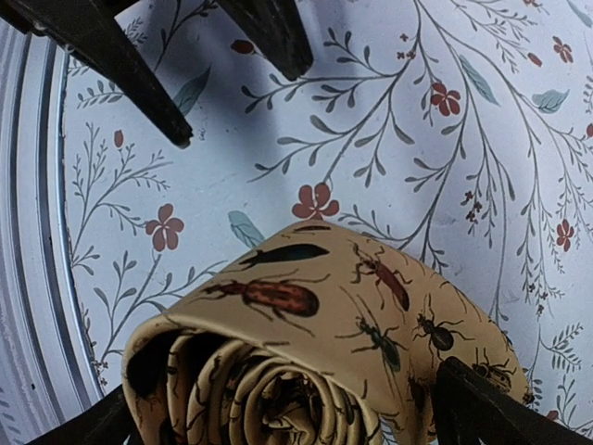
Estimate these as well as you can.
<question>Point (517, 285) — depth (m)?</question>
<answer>0.116 m</answer>
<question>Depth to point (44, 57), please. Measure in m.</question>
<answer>0.131 m</answer>
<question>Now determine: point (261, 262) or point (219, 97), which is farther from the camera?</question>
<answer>Point (219, 97)</answer>
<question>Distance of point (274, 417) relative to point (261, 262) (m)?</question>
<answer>0.047 m</answer>
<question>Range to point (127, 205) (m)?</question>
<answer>0.126 m</answer>
